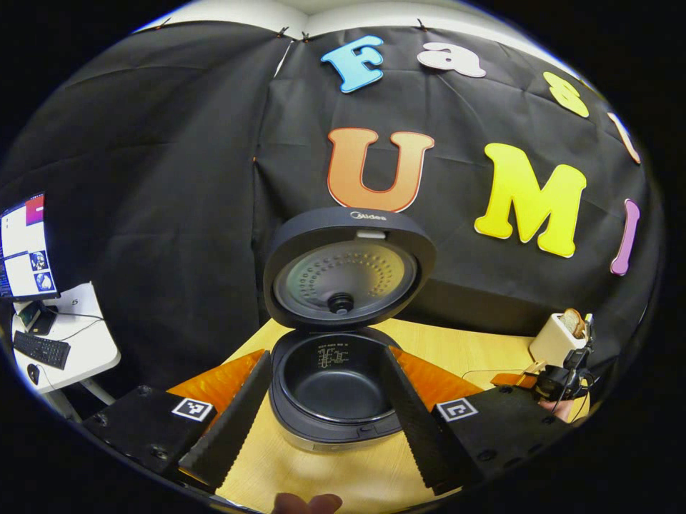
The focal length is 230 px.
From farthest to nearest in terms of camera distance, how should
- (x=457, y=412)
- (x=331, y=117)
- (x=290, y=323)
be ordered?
(x=331, y=117)
(x=290, y=323)
(x=457, y=412)

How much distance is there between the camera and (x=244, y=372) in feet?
0.35

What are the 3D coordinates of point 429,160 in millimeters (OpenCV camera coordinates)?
(236, -294, 536)

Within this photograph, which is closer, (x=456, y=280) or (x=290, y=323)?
(x=290, y=323)

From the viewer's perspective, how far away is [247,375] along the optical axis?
0.10 m

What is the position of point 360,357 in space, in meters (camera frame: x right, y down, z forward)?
(0.034, 0.207, 0.378)

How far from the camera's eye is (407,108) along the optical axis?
521mm

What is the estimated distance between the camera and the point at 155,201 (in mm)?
532

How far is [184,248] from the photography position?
25.28 inches

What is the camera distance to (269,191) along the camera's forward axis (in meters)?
0.75

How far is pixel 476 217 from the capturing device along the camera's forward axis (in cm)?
51.2

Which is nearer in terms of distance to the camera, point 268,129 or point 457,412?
point 457,412

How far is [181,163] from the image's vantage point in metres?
0.55

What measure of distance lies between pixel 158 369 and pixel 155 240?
0.65 metres

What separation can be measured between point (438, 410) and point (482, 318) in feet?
2.19

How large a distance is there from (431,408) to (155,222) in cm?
83.1

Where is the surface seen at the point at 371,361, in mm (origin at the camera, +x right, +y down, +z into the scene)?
(55, 213, 370)

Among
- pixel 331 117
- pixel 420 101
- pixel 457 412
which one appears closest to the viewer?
pixel 457 412

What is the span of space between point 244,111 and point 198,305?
856 millimetres

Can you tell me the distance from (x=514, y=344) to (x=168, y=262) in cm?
117.7

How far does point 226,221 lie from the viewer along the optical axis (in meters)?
0.73

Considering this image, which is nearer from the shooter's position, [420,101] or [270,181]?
[420,101]

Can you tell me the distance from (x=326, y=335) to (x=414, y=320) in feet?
1.36
